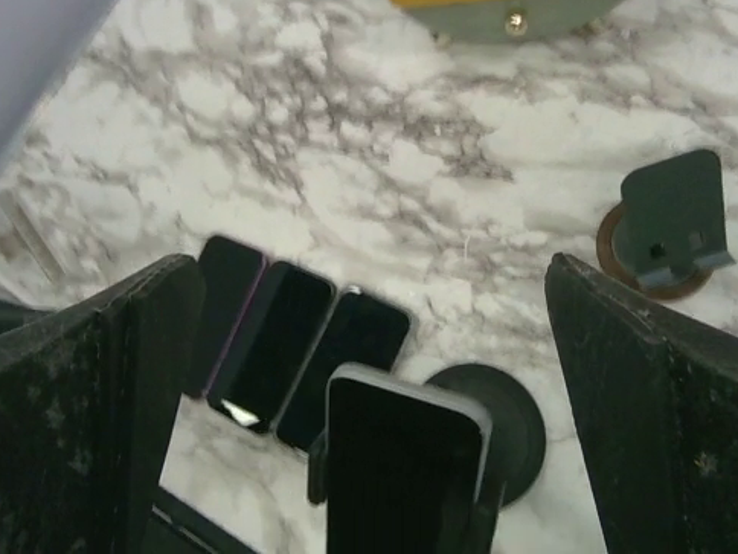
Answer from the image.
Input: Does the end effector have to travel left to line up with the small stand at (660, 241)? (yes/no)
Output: no
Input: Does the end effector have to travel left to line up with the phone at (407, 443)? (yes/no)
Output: no
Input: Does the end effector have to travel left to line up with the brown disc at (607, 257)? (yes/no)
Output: no
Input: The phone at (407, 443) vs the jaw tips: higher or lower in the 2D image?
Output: lower
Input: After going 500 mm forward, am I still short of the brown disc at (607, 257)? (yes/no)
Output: no
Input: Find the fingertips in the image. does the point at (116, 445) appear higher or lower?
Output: lower
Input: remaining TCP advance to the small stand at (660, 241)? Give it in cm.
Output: ~17 cm
